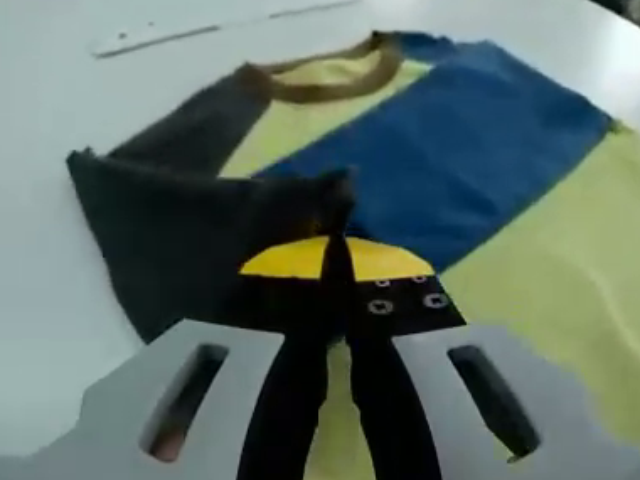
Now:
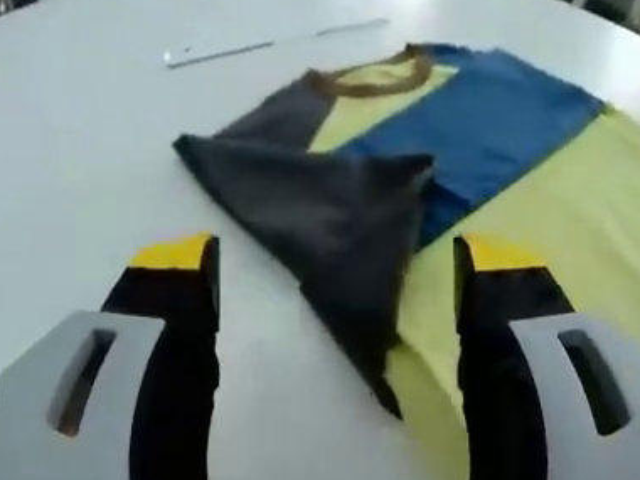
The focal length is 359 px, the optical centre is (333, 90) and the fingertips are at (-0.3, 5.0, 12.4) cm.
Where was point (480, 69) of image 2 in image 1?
[461, 68]
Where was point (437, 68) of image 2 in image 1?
[406, 64]
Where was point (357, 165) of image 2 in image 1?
[261, 193]
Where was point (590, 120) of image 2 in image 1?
[596, 142]
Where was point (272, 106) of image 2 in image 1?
[188, 113]
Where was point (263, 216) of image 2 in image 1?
[135, 267]
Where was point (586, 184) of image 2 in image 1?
[586, 229]
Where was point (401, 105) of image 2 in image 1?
[352, 113]
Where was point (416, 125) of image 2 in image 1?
[367, 142]
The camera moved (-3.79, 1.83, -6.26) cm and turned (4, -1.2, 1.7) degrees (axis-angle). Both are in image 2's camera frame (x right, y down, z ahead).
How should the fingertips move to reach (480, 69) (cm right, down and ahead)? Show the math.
Same point in image 1: (461, 68)
Lens distortion: small
Corrected for the turn = (461, 68) rotated by (-4, 1.2, -1.7) degrees = (469, 89)
Parallax in y = 89 - 69 = 20 px
Pixels from centre = 89 - 90 = -1 px
Depth = (focal length * move down - pixels from centre * move ahead) / parallax = (359 * 1.83 - (-1) * (-6.26)) / 20 = (656.97 - 6.26) / 20 = 650.71 / 20 = 32.5 cm
Right of the camera ~ 14.2 cm
Down from the camera ~ -2.0 cm
Offset = (right, down, depth) - fingertips = (14.2, -2.0, 32.5) - (-0.3, 5.0, 12.4) = (14.5, -7.0, 20.1) cm
Between the fingers? no
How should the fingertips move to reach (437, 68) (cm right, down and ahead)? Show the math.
Same point in image 1: (406, 64)
Lens distortion: too large to triangulate
Estimated depth ~ 33.8 cm
Right of the camera ~ 10.0 cm
Down from the camera ~ -2.1 cm
Offset = (right, down, depth) - fingertips = (10.0, -2.1, 33.8) - (-0.3, 5.0, 12.4) = (10.3, -7.1, 21.4) cm
Between the fingers? no
